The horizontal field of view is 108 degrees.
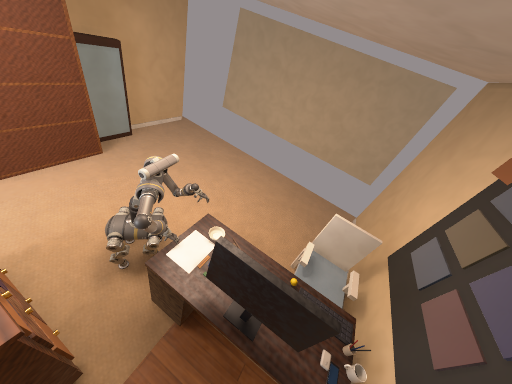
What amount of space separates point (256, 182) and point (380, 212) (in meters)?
2.274

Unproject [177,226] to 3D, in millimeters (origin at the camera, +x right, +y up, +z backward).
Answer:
(-1104, -485, -2624)

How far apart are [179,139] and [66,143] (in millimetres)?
1936

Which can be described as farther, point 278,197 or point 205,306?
point 278,197

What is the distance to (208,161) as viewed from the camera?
400.6 cm

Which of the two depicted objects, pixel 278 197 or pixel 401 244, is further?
pixel 278 197

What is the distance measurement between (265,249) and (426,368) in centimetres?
190.9

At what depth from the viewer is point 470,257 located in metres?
1.188

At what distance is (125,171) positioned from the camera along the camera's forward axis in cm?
309.4

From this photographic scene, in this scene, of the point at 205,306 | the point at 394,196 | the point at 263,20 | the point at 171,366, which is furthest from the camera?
the point at 263,20

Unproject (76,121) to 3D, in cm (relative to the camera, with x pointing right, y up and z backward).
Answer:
(-259.3, 101.8, -269.7)

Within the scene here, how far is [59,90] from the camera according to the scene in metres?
2.380

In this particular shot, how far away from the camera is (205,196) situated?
1.819 metres

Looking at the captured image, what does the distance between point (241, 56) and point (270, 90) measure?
1352 millimetres

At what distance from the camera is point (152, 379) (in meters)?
1.515

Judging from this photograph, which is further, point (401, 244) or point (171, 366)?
point (401, 244)

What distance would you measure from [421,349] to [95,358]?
7.809ft

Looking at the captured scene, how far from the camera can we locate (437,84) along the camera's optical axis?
13.086 feet

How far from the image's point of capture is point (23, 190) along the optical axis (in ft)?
7.719

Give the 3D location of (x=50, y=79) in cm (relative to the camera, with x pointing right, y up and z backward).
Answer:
(-249.2, 136.4, -226.4)

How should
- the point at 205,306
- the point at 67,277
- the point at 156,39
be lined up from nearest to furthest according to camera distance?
the point at 205,306 < the point at 67,277 < the point at 156,39

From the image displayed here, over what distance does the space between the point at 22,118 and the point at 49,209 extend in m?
1.133

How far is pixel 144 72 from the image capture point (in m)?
3.669
